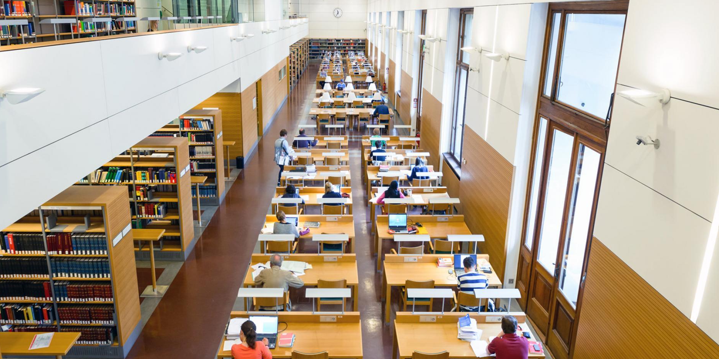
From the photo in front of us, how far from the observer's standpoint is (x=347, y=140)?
45.2 ft

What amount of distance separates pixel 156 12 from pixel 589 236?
9.56 m

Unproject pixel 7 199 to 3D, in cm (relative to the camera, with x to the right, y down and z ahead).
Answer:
(-273, 15, 398)

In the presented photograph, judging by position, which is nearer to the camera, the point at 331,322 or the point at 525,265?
the point at 331,322

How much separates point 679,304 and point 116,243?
5.79m

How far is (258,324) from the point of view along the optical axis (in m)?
5.58

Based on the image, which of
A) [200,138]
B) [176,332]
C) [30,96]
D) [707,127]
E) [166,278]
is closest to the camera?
[707,127]

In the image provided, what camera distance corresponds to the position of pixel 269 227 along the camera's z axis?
826 centimetres

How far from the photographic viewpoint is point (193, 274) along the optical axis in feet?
27.5

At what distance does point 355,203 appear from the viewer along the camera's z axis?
37.9 feet

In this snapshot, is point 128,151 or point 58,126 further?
point 128,151

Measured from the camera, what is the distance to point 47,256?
595 centimetres

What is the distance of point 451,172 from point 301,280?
5.28 meters

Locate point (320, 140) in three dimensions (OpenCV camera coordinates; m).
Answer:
(-1.09, -1.09, 14.28)

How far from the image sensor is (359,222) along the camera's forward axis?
34.6ft

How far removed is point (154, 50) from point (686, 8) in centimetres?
603

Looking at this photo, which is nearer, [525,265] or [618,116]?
[618,116]

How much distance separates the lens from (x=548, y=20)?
6523mm

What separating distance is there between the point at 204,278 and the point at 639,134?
6.64 meters

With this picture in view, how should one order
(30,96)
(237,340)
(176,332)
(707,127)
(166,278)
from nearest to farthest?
(707,127), (30,96), (237,340), (176,332), (166,278)

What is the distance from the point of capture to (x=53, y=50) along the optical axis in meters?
4.55

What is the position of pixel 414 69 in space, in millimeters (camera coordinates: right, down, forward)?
(1789, -3604, 16539)

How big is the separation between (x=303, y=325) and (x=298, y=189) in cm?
441
